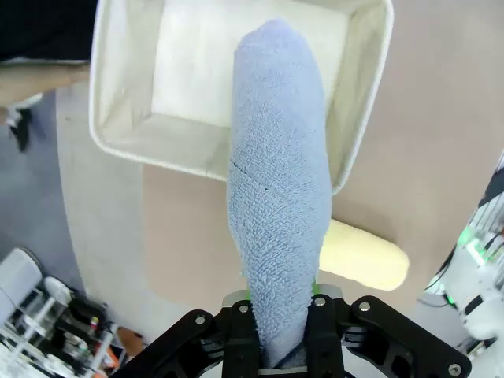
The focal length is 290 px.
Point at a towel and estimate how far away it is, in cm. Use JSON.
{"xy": [276, 198], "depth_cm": 13.1}
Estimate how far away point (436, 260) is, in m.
0.473
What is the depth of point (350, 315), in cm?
9.9
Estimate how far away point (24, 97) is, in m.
0.360
